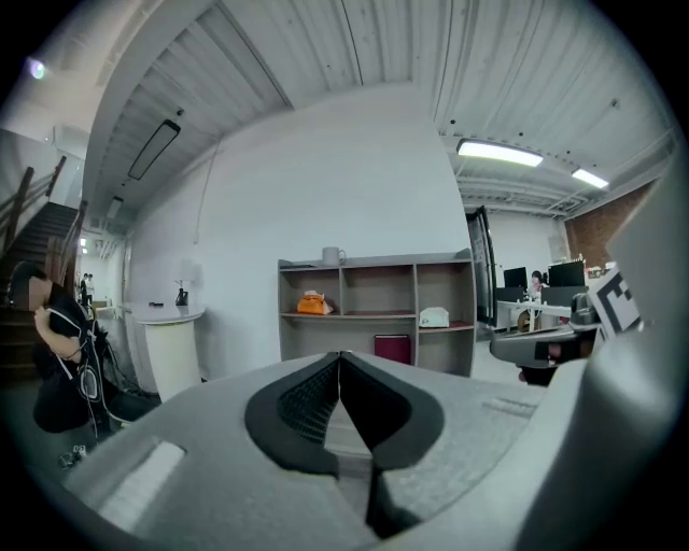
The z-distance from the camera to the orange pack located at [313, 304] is 74.1 cm.
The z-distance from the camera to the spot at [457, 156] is 152.0 cm.
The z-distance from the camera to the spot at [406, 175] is 76.8 cm.
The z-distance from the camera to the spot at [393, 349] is 70.1 cm.
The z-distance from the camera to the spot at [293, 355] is 80.9 cm.
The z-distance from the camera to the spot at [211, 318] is 101.9 cm.
